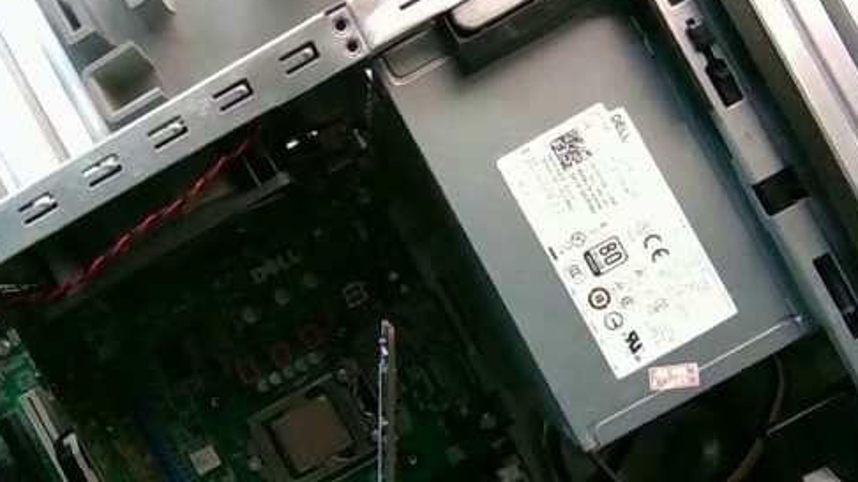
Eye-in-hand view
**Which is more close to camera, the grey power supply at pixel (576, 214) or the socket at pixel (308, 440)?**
grey power supply

